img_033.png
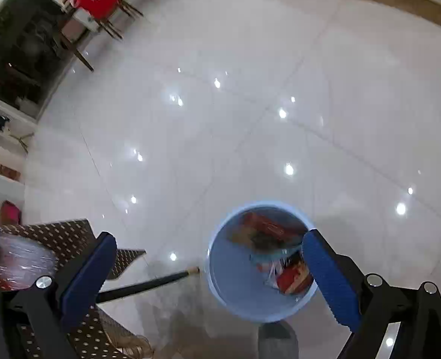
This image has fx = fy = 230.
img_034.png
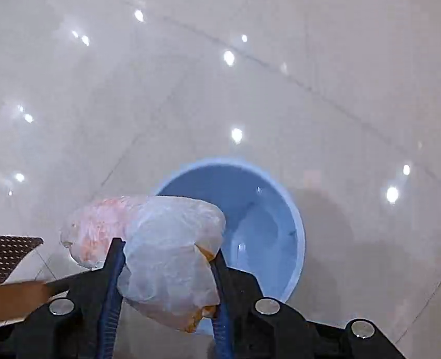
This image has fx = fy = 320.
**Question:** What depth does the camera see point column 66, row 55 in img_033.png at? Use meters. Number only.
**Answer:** 3.549

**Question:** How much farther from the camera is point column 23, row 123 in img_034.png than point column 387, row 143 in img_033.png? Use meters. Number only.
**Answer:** 0.407

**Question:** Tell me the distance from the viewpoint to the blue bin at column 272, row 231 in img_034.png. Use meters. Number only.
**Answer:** 0.600

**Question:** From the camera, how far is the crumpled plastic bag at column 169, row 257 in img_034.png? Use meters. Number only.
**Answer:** 0.109

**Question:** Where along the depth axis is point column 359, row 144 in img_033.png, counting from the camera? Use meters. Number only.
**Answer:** 0.657

